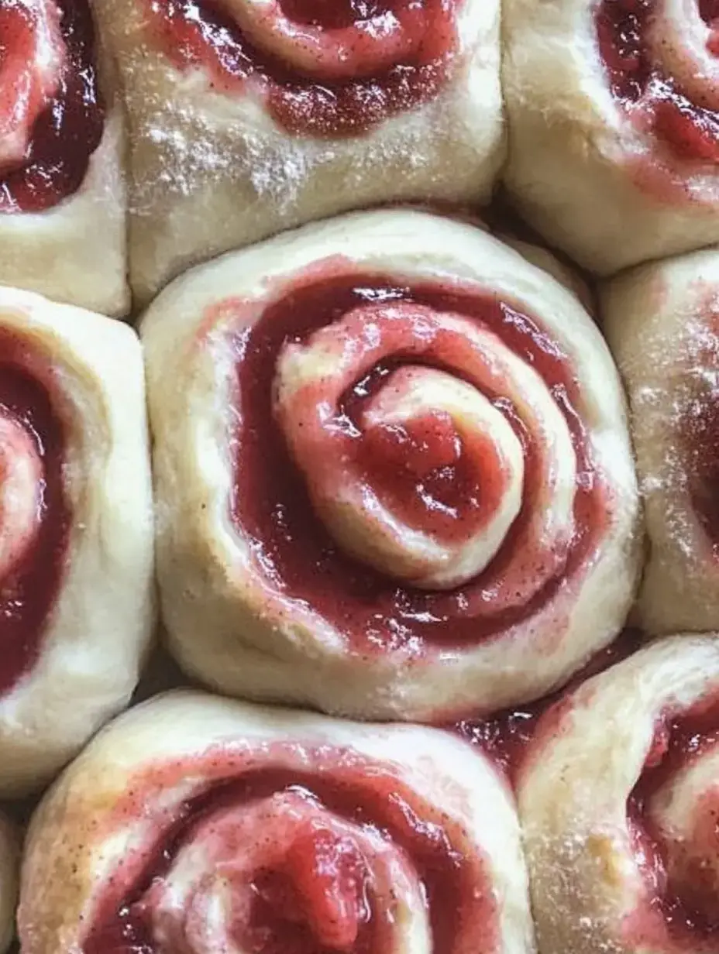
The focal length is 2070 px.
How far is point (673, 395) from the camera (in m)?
0.332
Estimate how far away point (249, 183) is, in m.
0.331
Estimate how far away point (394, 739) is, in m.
0.319
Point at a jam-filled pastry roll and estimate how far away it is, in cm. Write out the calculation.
Location: (386, 469)
Opposite edges: (237, 255), (542, 691)
Span in pixels = √((542 − 237)² + (691 − 255)²) = 532 px
Real span ≈ 8.2 cm
Distance from the camera = focal length × real span / span in pixels = 2070 × 8.2 / 532 = 31.9 cm
